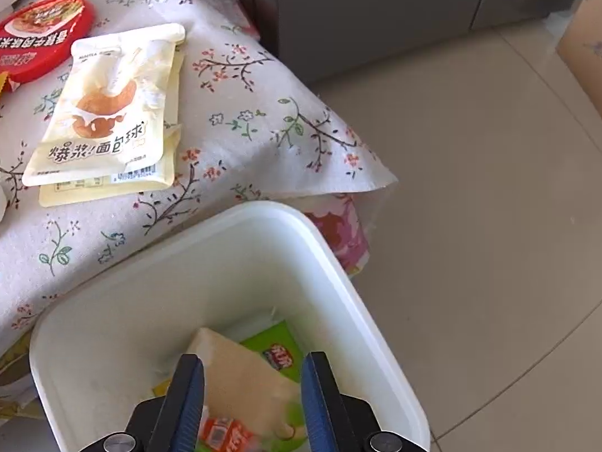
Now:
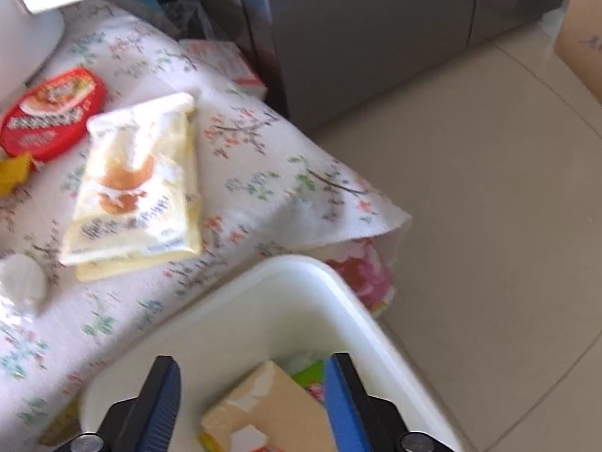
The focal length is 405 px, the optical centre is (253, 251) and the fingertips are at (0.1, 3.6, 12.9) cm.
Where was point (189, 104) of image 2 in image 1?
[180, 34]
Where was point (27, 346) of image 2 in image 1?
out of view
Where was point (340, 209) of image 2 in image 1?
[326, 159]
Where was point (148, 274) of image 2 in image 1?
[116, 203]
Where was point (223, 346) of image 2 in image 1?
[186, 294]
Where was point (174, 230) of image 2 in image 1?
[148, 157]
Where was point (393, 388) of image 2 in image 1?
[367, 359]
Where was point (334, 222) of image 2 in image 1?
[318, 172]
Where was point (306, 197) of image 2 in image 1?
[292, 141]
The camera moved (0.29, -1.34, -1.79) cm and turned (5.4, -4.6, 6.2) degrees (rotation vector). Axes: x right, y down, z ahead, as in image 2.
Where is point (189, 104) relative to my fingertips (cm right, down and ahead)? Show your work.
In image 1: (180, 34)
Lens distortion: too large to triangulate
Depth ≈ 31.5 cm
Right of the camera ≈ -5.2 cm
Down from the camera ≈ -12.2 cm
From the fingertips = (right, down, depth) - fingertips = (-5.2, -12.2, 31.5) - (0.1, 3.6, 12.9) = (-5.3, -15.8, 18.6) cm
Would closing now pinch that exact spot? no
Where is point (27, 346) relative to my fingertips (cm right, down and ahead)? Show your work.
In image 1: out of view, so can't triangulate
Depth ≈ 25.1 cm
Right of the camera ≈ -16.1 cm
Down from the camera ≈ 6.7 cm
From the fingertips = (right, down, depth) - fingertips = (-16.1, 6.7, 25.1) - (0.1, 3.6, 12.9) = (-16.2, 3.1, 12.2) cm
Would closing now pinch that exact spot? no
